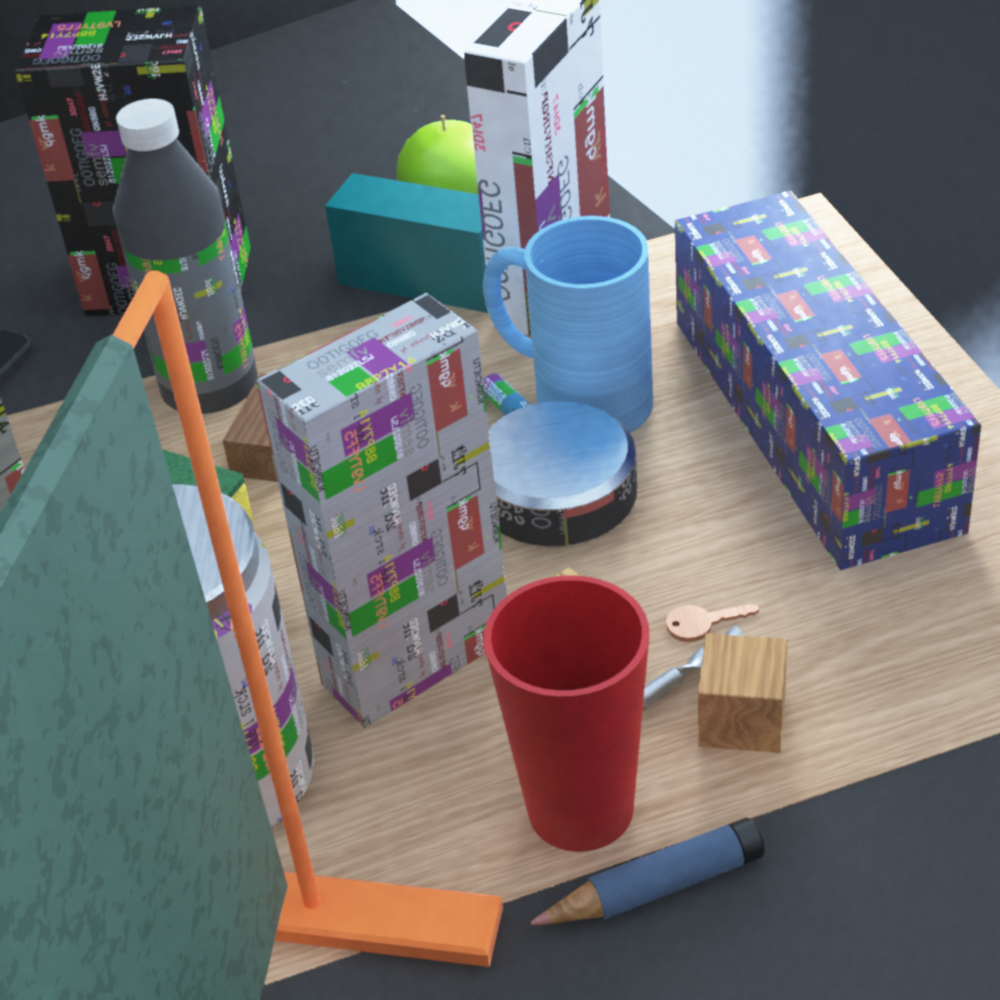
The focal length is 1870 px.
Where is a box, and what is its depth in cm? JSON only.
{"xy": [537, 128], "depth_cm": 101.0}
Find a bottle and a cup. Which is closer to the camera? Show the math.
Bottle: pixel (186, 249), depth ≈ 100.0 cm
Cup: pixel (572, 728), depth ≈ 75.6 cm
Depths: 75.6 < 100.0
Closer: cup
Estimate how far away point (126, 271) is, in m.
1.130
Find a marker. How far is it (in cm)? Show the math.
Pixel: (660, 873)
Opposite edges: (531, 923), (760, 834)
Apparent span = √((760 − 531)² + (923 − 834)²) = 246 px
True span ≈ 10.6 cm
Distance = focal length × true span ÷ apparent span = 1870 × 10.6 ÷ 246 = 80.6 cm
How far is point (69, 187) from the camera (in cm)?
109.1
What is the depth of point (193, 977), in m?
0.629
